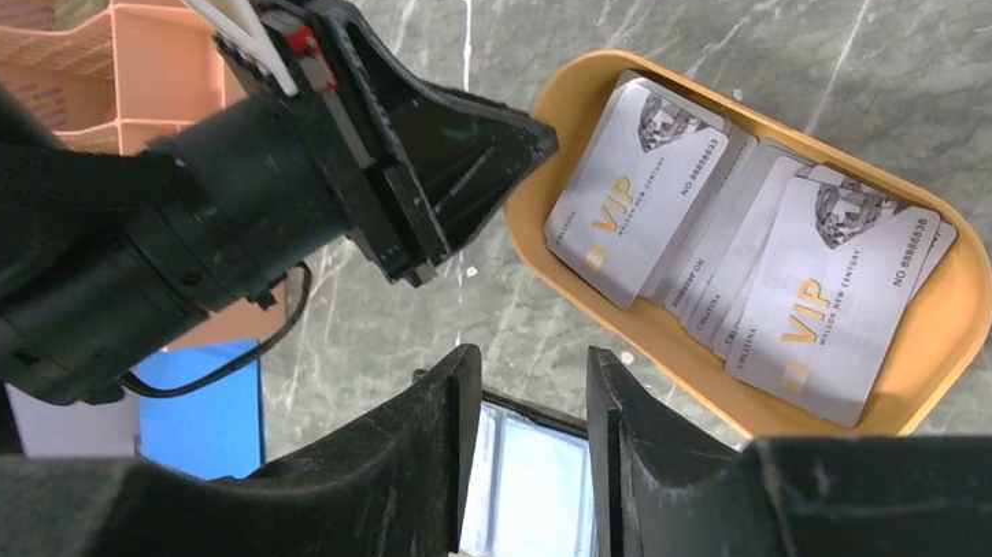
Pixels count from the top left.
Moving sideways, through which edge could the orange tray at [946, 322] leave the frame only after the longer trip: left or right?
left
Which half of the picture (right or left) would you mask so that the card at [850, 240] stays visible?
left
